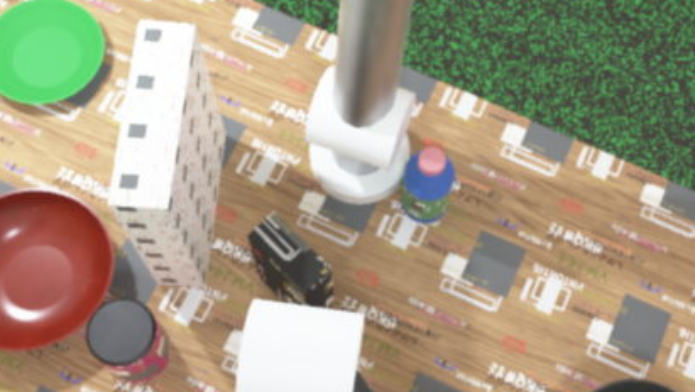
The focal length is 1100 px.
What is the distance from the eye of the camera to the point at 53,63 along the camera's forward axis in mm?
1425

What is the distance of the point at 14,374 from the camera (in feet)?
4.264

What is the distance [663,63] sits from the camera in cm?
245.8

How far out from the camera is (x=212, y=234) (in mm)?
1349

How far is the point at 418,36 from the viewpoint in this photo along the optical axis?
2482 mm

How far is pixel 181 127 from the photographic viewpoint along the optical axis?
1095 mm

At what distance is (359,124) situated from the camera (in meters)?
1.210

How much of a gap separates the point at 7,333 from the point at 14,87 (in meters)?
0.312

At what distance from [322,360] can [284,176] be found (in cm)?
59.4

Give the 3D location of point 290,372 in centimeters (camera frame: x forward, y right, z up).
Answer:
(80.5, -4.0, -12.7)

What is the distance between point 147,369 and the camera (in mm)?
1245

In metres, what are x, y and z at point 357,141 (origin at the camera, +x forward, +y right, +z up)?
(1.225, 0.012, 0.061)

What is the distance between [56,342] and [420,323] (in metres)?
0.410

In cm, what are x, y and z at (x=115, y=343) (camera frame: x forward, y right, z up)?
(119.8, -24.3, -15.5)

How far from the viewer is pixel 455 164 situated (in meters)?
1.381
